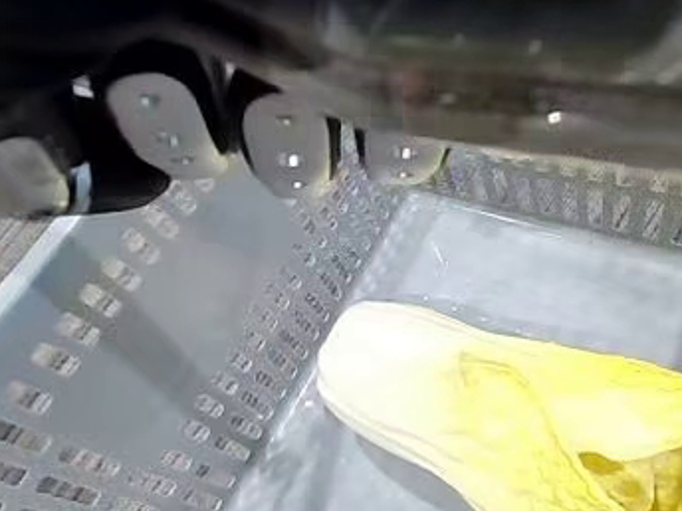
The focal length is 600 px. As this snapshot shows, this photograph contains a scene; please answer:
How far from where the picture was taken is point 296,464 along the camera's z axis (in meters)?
0.31

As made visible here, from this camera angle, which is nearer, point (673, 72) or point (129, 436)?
point (673, 72)

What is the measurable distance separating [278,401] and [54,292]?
157 mm

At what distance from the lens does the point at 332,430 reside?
0.31 metres

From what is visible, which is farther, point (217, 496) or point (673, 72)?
point (217, 496)

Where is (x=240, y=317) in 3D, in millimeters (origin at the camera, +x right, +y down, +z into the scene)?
(-46, 28, 274)

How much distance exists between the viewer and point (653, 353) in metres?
0.28

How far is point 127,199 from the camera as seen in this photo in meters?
0.10

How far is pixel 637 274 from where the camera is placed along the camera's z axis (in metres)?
0.30

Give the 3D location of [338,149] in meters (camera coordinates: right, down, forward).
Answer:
(0.000, -0.016, 0.087)

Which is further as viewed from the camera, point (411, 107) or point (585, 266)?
point (585, 266)

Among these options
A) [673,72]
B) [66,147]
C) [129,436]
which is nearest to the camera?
[673,72]

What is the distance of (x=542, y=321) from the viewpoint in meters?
0.30

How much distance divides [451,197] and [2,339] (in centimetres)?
24.4

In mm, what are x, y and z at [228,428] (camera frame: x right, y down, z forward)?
(-54, 83, 292)

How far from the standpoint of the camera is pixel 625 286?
0.30m

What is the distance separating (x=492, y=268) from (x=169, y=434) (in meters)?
0.18

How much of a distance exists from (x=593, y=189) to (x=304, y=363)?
17.0cm

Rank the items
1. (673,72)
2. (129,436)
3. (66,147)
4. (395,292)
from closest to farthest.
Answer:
(673,72) < (66,147) < (129,436) < (395,292)

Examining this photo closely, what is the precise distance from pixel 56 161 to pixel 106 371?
15.3 cm

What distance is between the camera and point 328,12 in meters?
0.06

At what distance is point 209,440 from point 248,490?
46 millimetres

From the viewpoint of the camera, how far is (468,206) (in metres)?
0.34
